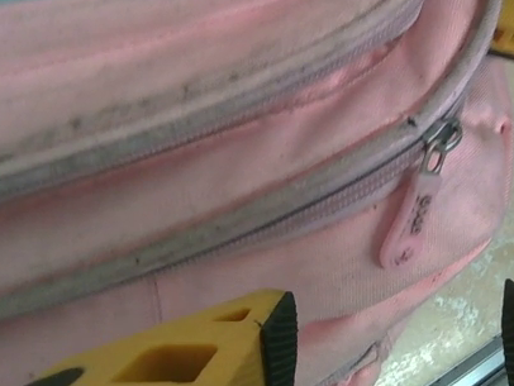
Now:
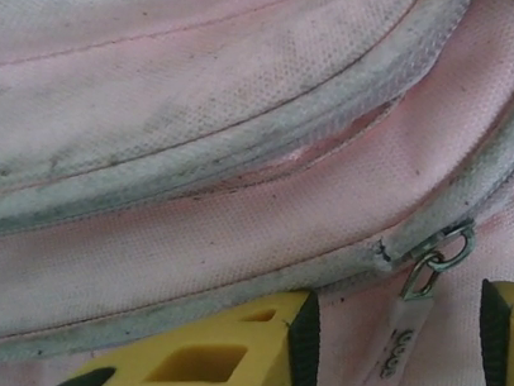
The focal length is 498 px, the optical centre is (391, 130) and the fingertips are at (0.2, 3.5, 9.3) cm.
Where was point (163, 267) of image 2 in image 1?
[249, 168]
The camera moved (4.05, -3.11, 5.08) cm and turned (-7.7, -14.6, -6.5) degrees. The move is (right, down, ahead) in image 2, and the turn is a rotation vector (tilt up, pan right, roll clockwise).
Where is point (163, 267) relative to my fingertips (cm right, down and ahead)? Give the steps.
In image 1: (249, 168)
Lens distortion: small
Without the rotation = (249, 168) rotated by (7.7, 14.6, 6.5) degrees = (380, 92)
Parallax in x = 380 − 163 = 217 px
Pixels from centre = 380 − 391 = -11 px
Depth = (focal length × move right − pixels from centre × move ahead) / parallax = (498 × 4.05 − (-11) × 5.08) / 217 = (2016.9 − (-55.88)) / 217 = 2072.78 / 217 = 9.6 cm
Right of the camera = (x − centre x) × depth / focal length = (163 − 391) × 9.6 / 498 = -4.4 cm
Down from the camera = (y − centre y) × depth / focal length = (267 − 130) × 9.6 / 498 = 2.6 cm
Offset = (right, down, depth) − fingertips = (-4.4, 2.6, 9.6) − (0.2, 3.5, 9.3) = (-4.6, -0.9, 0.3) cm
Between the fingers? maybe
